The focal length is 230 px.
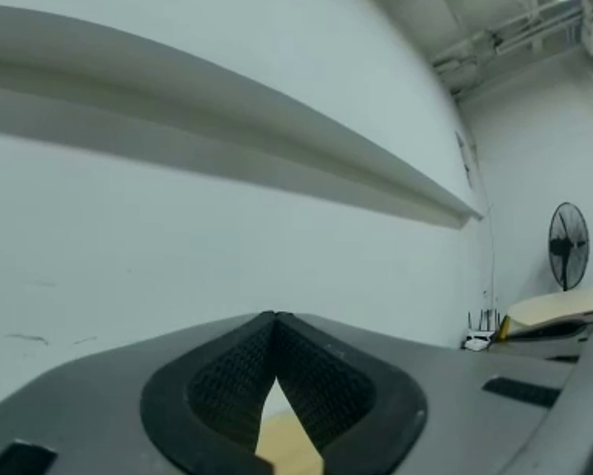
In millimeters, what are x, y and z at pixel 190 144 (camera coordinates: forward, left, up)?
(443, 225, 198)

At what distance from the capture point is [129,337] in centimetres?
35.0

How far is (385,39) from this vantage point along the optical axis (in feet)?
3.217

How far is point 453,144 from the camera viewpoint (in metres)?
1.730

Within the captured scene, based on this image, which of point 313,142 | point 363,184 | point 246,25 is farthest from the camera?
point 363,184

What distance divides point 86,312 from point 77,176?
23.6cm

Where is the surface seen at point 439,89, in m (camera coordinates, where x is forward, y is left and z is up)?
(1.904, -1.474, 1.405)

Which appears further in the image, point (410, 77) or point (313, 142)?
point (410, 77)

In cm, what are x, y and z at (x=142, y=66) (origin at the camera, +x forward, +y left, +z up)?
(28.5, 26.1, 29.1)

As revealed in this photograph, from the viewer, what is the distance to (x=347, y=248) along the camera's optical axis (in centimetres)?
79.0

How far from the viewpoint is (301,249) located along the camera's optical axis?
644 millimetres

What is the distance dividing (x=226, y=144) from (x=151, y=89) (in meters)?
0.205

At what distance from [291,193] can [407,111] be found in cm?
74.9

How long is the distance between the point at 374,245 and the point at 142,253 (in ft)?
2.591

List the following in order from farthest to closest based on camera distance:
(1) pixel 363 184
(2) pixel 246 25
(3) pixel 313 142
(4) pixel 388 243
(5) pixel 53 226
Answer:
(4) pixel 388 243 → (1) pixel 363 184 → (3) pixel 313 142 → (2) pixel 246 25 → (5) pixel 53 226

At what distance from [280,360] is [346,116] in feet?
1.930

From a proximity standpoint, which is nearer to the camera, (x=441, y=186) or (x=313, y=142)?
(x=313, y=142)

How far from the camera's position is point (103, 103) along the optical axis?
313mm

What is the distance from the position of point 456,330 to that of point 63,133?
2538 mm

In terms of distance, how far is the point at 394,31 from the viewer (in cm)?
120.1

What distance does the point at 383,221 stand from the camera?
98.6 cm

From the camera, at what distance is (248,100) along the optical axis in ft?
1.391

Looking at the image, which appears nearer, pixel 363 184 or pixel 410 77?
pixel 363 184
